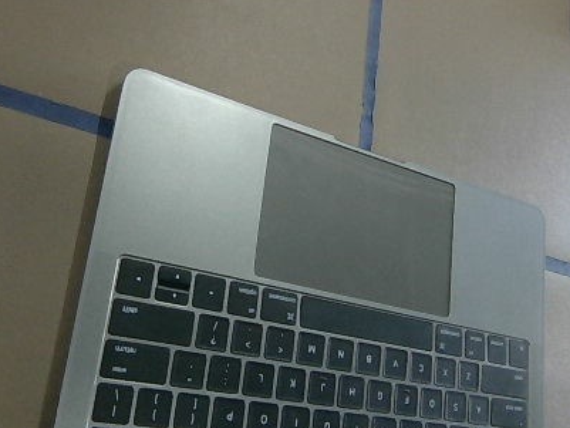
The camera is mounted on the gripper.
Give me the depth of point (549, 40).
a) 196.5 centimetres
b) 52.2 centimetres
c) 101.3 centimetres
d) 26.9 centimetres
b)
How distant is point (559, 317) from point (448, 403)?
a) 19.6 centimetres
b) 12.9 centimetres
b)
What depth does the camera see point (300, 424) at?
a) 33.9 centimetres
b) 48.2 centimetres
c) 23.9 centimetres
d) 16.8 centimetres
a)
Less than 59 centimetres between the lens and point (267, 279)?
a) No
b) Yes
b)
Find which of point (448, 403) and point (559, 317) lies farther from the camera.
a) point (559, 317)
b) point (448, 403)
a)
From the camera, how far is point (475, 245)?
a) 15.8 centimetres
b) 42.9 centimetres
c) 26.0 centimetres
b)
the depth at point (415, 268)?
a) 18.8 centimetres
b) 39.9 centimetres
b)
